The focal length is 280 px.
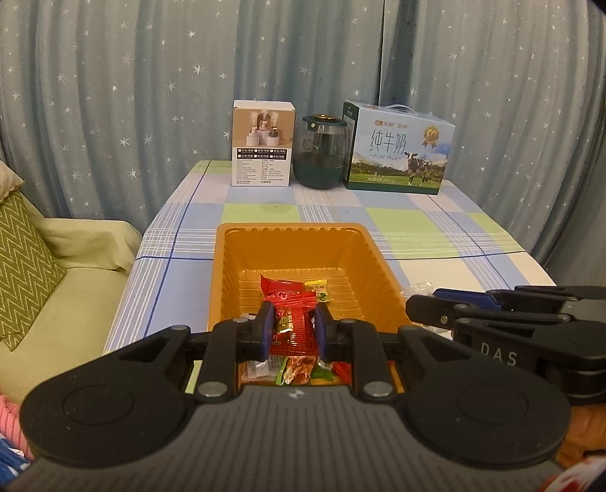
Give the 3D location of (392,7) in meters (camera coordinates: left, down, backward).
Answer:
(-0.264, -0.635, -0.546)

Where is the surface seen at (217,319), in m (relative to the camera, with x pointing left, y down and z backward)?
(0.075, 0.076, -0.257)

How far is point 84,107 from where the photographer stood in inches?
26.74

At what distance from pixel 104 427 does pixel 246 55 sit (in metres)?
0.84

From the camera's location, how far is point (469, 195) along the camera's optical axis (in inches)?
37.95

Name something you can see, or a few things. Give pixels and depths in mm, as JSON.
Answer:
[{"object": "orange tray", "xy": [224, 280], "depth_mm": 307}, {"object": "red snack packet", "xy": [293, 325], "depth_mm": 141}, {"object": "curtain", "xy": [151, 76], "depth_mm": 653}]

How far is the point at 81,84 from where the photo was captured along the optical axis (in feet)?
2.05

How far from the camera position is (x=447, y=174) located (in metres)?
0.91

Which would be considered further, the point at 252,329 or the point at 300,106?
the point at 300,106

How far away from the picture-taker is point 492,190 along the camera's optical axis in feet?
3.42

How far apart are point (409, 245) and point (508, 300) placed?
368 millimetres

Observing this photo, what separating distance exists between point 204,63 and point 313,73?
0.33 m

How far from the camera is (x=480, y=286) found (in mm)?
421

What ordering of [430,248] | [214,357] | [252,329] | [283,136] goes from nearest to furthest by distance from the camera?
1. [214,357]
2. [252,329]
3. [430,248]
4. [283,136]

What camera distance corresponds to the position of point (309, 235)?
1.337 ft

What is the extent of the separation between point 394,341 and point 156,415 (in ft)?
0.26

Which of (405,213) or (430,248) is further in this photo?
(405,213)

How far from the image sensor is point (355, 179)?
66.9 cm
